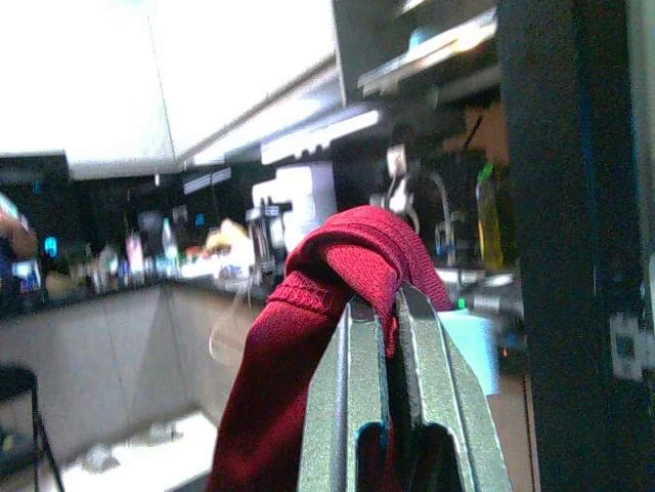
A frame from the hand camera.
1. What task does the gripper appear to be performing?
The gripper appears to be holding up a piece of dark red fabric.
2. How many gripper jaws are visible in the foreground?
Two jaws.
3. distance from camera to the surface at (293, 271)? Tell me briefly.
Depth: 11.8 cm.
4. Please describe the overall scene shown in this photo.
The photo shows a kitchen-like room with pale cabinets, a long counter crowded with various items, and bright lighting beneath the upper cabinets. In the foreground, a gripper holds a dark red piece of fabric. The background is somewhat blurred, and the upper left of the image is very bright.
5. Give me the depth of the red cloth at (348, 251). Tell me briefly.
10.6 cm or so.
